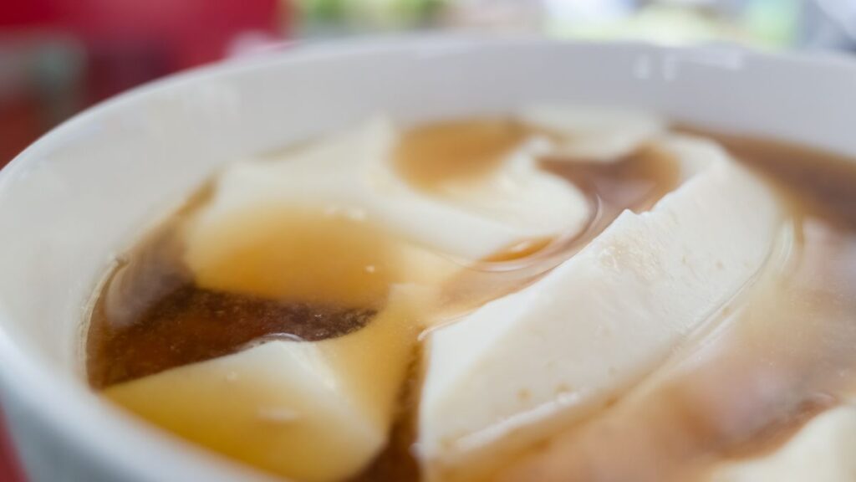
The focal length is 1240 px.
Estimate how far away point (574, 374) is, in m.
0.121
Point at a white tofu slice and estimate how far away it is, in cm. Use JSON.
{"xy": [396, 202], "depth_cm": 15.7}
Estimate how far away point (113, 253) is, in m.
0.145
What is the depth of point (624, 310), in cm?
12.6
